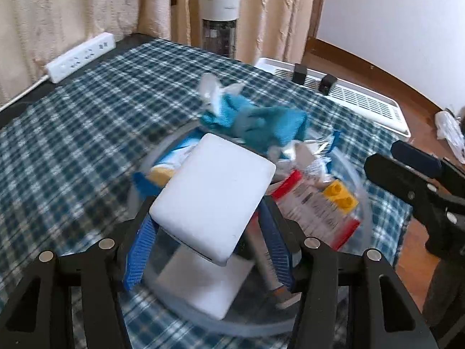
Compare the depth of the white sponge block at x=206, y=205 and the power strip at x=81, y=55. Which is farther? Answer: the power strip
